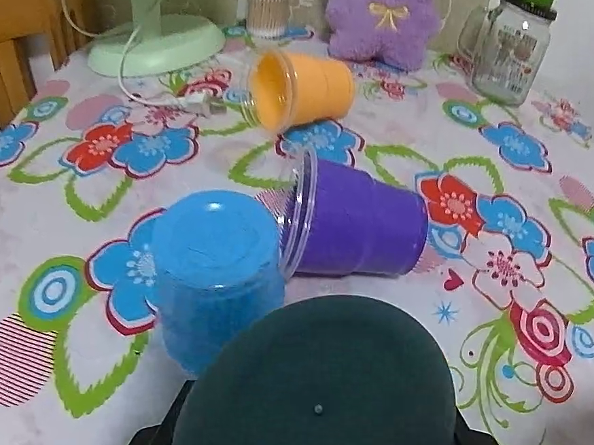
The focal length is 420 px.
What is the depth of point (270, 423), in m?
0.071
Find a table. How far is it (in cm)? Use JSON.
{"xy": [546, 385], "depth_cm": 22.7}
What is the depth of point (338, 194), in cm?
20.9
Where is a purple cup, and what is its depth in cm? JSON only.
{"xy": [362, 225], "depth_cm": 21.5}
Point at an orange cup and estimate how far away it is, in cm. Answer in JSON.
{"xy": [301, 86], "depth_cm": 29.9}
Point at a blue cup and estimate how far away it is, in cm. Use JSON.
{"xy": [216, 276], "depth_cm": 15.6}
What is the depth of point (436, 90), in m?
0.440
